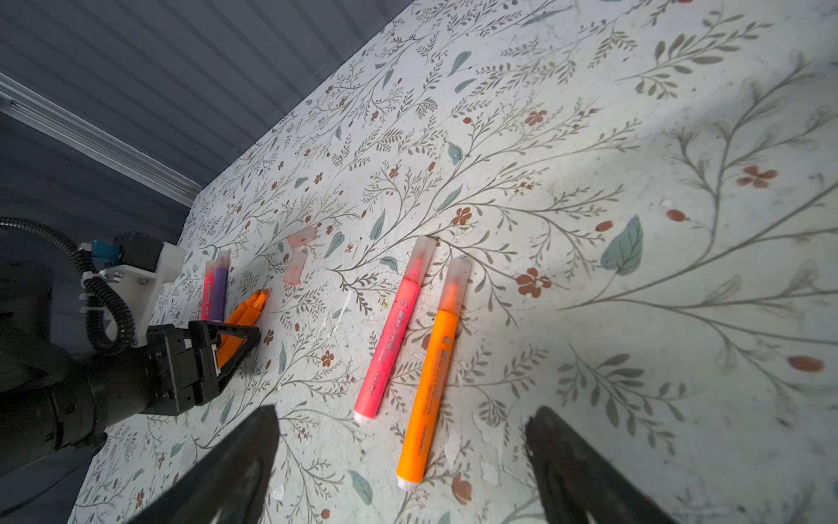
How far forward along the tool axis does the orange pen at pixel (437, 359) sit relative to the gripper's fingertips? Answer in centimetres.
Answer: 7.6 cm.
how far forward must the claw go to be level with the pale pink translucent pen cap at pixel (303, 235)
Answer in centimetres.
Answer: 26.3 cm from the fingertips.
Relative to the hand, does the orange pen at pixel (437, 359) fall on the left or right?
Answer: I'm going with right.
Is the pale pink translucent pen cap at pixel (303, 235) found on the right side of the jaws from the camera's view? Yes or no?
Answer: no
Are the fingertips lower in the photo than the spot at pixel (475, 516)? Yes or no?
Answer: No.
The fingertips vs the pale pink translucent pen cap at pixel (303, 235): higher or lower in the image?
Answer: The fingertips are lower in the image.
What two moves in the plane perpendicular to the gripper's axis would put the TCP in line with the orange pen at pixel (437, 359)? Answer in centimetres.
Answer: You'd move 2.3 cm right and 5.0 cm down.
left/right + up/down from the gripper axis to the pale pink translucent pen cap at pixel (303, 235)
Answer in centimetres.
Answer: It's 11.5 cm left and 5.0 cm down.
